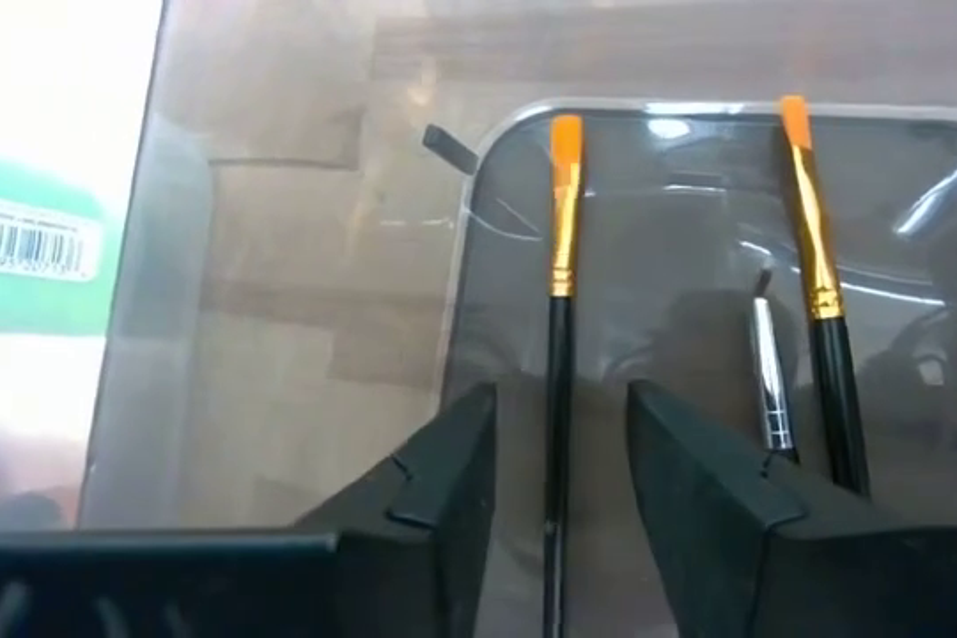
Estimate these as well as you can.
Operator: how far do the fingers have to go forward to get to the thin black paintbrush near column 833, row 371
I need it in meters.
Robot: roughly 0.010 m
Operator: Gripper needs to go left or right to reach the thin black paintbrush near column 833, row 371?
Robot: right
